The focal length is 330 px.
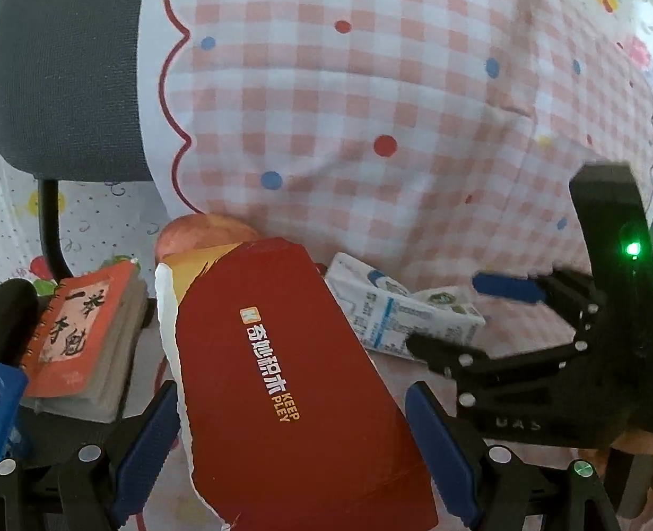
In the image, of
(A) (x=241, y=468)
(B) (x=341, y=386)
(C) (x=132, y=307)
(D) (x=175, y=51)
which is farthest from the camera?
(C) (x=132, y=307)

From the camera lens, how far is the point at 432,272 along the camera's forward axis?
28.4 centimetres

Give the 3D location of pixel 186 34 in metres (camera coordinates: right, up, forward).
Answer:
(-0.078, 0.142, 0.148)

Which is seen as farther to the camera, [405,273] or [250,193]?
[405,273]

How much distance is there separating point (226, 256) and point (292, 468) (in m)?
0.102

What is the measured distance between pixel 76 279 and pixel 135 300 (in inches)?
2.31

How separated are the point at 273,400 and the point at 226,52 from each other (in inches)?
7.34

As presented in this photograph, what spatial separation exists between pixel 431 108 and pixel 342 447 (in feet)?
0.634

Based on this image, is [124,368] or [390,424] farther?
[124,368]

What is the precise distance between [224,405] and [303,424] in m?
0.028

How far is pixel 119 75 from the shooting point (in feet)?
0.493

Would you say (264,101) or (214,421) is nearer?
(214,421)

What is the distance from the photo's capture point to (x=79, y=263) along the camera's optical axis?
0.307 metres

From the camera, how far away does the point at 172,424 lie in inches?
3.52

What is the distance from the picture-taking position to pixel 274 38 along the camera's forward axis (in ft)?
0.519

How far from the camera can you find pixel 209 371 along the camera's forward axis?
11.0 cm

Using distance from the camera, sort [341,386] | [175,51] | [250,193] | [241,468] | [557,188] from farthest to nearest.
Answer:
[557,188]
[250,193]
[175,51]
[341,386]
[241,468]

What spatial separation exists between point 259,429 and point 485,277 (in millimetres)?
179

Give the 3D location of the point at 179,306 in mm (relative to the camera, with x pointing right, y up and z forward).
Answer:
(-62, -17, 128)

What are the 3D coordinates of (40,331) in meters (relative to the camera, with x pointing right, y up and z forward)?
(-0.185, -0.037, 0.150)

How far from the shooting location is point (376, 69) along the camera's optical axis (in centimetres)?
17.2

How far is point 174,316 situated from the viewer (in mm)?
124

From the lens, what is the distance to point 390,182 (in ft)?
0.708
